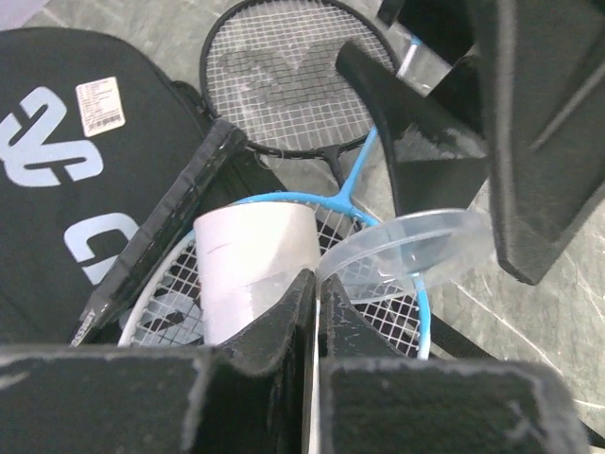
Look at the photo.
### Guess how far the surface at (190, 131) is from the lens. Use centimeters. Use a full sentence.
The surface at (190, 131) is at a depth of 36.0 cm.

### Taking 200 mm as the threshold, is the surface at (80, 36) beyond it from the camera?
Yes

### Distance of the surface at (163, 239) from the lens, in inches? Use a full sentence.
The distance between the lens and the surface at (163, 239) is 11.8 in.

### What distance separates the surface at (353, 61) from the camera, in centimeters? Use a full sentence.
In this image, the depth of the surface at (353, 61) is roughly 20.5 cm.

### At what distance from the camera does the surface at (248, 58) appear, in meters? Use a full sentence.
Measured from the camera, the surface at (248, 58) is 0.430 m away.

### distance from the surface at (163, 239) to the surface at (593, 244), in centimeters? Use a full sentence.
The real-world distance between the surface at (163, 239) and the surface at (593, 244) is approximately 35.8 cm.

